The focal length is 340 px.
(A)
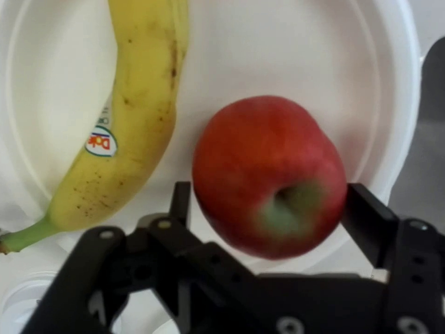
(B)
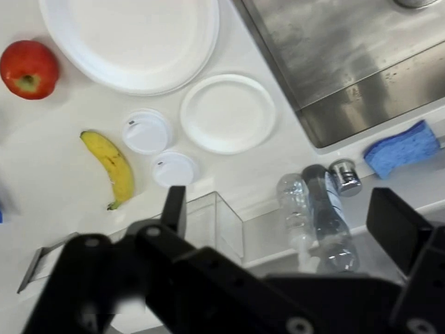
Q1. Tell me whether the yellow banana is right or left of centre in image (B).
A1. left

